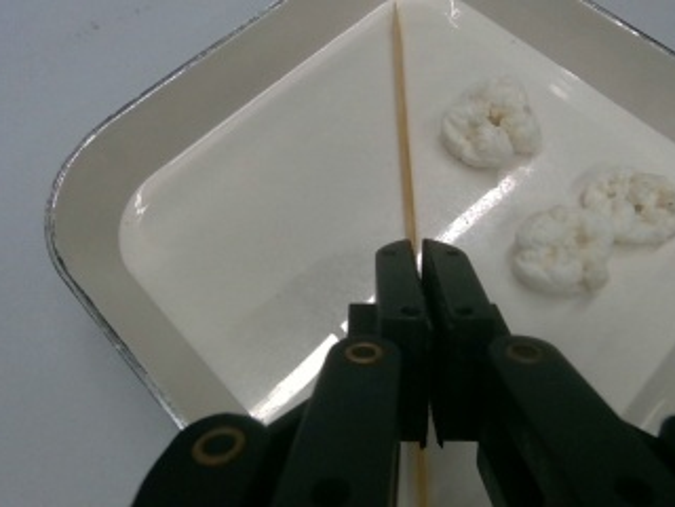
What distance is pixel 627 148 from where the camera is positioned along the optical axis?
12.5cm

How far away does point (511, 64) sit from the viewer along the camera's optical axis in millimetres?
140

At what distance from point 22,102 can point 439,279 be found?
0.473ft

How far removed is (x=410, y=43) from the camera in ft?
0.48

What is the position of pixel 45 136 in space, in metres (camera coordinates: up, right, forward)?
(0.035, -0.088, 0.144)

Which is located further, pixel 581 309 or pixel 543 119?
pixel 543 119

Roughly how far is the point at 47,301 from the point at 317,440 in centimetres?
10.1

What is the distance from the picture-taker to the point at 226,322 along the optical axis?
116mm

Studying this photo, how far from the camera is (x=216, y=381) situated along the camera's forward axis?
0.361 feet

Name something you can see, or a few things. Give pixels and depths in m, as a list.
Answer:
- tray (102, 199): 0.123 m
- skewer (406, 159): 0.130 m

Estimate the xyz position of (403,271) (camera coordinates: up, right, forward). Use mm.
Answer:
(-4, 13, 90)

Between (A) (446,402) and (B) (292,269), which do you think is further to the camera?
(B) (292,269)

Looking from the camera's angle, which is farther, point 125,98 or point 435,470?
point 125,98

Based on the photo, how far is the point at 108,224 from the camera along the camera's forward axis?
12.4cm

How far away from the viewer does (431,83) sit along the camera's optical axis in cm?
13.9

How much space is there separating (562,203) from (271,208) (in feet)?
0.26

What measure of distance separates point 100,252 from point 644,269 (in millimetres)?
139

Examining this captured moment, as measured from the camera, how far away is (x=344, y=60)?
0.14 meters
